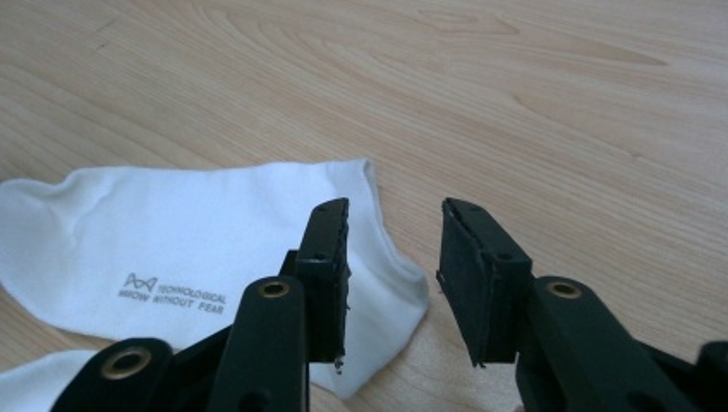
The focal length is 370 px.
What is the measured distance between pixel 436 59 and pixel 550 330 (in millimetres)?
173

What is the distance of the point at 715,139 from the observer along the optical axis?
0.152 meters

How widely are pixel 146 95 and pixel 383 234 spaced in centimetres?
17.3

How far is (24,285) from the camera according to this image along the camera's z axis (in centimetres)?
15.4

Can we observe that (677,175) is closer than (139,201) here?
Yes

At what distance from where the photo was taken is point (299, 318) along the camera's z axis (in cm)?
6.1

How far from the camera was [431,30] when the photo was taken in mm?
216

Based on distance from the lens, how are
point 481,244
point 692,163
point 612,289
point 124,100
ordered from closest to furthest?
point 481,244 → point 612,289 → point 692,163 → point 124,100

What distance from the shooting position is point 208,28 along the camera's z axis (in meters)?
0.249

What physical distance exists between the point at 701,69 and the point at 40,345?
0.308m

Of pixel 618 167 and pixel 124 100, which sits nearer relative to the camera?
pixel 618 167

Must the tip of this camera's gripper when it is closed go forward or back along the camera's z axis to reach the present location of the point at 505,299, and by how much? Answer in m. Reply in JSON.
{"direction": "back", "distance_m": 0.042}

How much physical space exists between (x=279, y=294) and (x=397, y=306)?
75 millimetres

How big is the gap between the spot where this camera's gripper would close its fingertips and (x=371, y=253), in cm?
3.3

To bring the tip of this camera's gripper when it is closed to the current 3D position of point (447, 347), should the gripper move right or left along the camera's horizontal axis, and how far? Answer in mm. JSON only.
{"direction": "right", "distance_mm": 19}

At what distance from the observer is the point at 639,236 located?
0.135 meters

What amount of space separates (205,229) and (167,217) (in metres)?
0.021

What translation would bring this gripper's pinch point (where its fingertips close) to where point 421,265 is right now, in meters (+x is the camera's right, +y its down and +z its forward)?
(0.013, 0.016, 0.028)

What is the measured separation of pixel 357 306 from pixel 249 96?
134 millimetres

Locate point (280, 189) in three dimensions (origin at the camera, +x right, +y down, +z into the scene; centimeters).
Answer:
(-3.6, -0.7, 16.4)

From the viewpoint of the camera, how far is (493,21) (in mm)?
212

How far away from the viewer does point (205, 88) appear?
0.215 metres

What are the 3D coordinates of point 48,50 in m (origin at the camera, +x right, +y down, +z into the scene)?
(-0.222, -0.109, 0.262)

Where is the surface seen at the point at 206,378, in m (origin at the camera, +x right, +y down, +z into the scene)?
(-0.026, 0.029, 0.061)

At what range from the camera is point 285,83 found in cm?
20.8

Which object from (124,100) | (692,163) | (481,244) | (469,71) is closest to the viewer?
(481,244)
